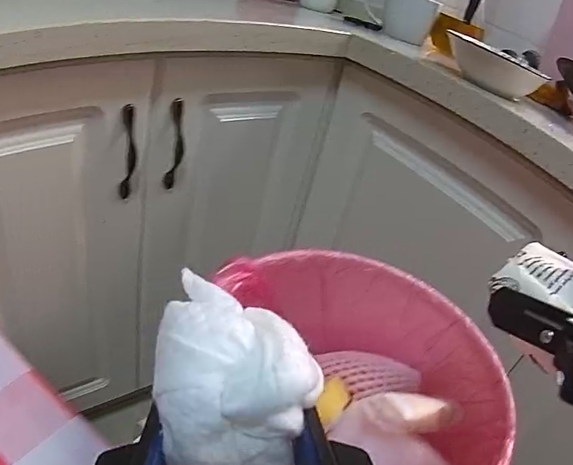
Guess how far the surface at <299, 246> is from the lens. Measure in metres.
0.851 m

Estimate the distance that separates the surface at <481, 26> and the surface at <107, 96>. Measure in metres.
0.630 m

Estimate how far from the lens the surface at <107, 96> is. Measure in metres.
0.476 m

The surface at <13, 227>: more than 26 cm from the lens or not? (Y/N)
Y

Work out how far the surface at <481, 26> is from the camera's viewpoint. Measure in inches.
27.7 in

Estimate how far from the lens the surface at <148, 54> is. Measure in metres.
0.475 m

